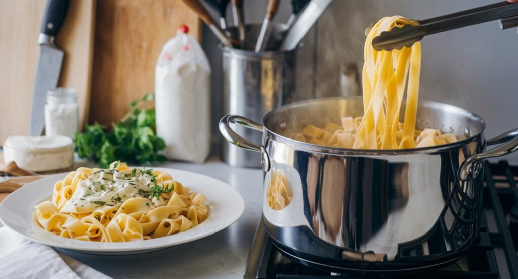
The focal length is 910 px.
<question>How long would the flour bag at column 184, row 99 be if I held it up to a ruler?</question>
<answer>Around 0.20 m long.</answer>
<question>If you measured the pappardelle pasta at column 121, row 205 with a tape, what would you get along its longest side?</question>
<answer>It's 0.21 m long.</answer>
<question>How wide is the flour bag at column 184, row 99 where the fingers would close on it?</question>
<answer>About 0.09 m, judging by the image.</answer>
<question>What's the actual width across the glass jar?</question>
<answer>Just about 0.05 m.</answer>
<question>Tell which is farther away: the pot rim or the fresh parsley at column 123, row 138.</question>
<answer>The fresh parsley is further.</answer>
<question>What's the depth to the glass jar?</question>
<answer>Estimated at 1.43 m.</answer>
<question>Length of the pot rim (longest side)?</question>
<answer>Roughly 0.24 m.</answer>
